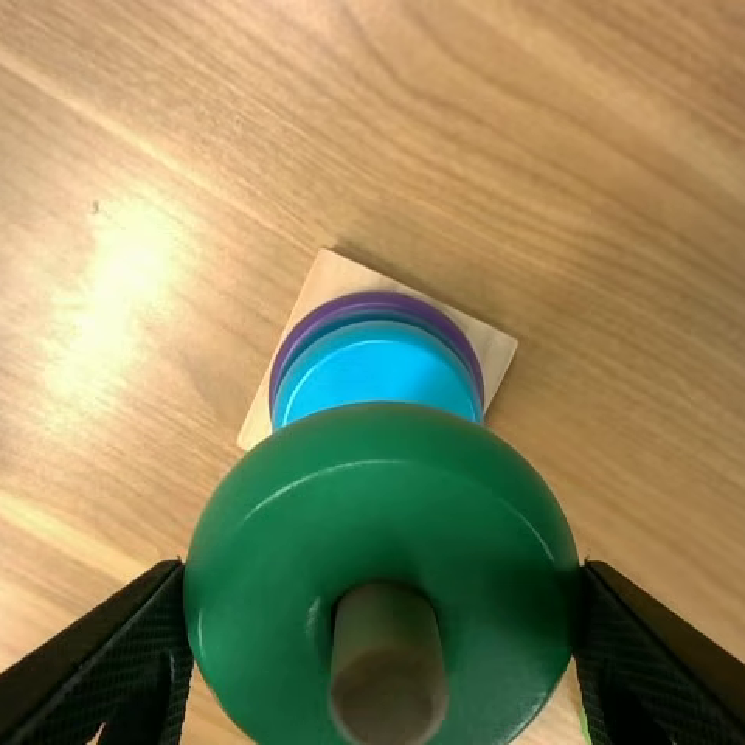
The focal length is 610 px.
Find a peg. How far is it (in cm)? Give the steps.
Position in the image: (388, 669)
Edge pixels: (331, 663), (444, 663)
Size in pixels = 444 − 331 = 113 px
True size ≈ 1.3 cm
Distance from the camera = focal length × true size / size in pixels = 610 × 1.3 / 113 = 7.0 cm
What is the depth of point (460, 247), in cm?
24.0
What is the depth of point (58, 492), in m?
0.258
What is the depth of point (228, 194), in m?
0.235
